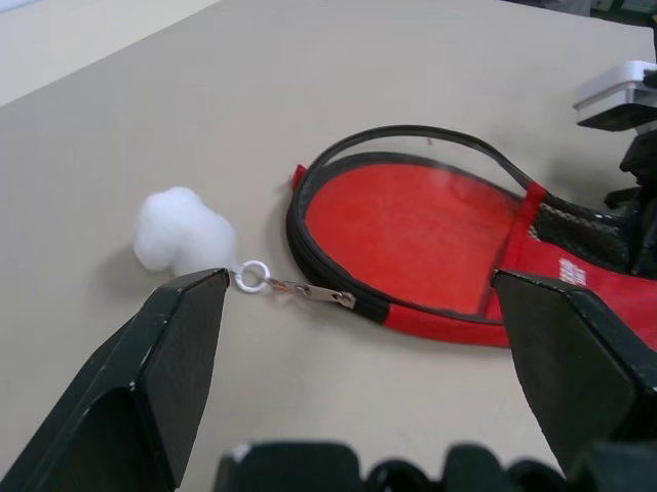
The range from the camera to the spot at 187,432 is 72 millimetres.
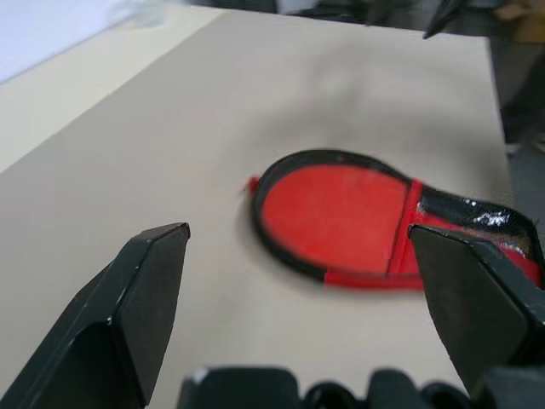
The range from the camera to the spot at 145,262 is 70 millimetres.
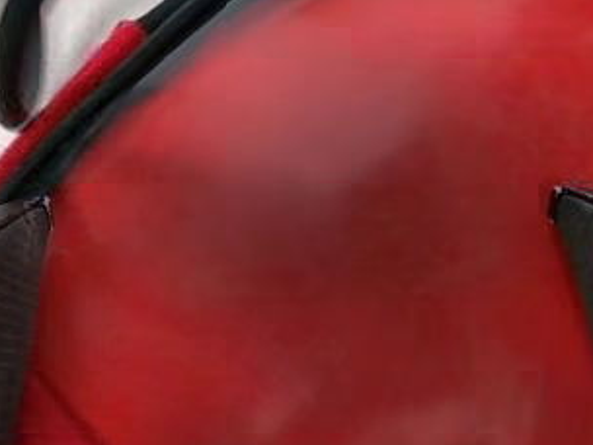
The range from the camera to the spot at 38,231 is 94 millimetres.
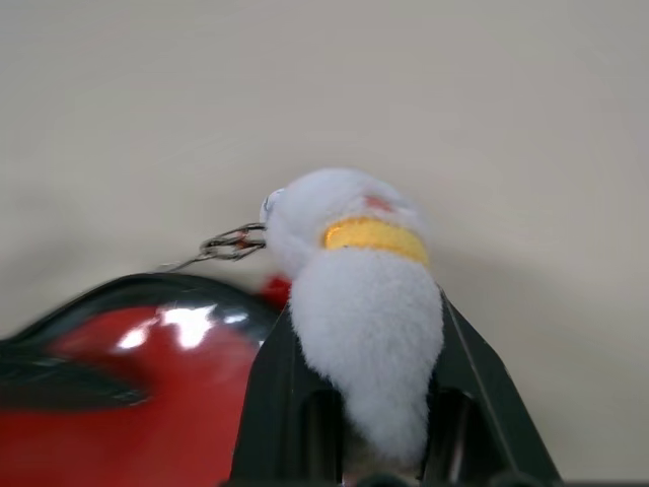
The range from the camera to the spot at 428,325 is 65 millimetres.
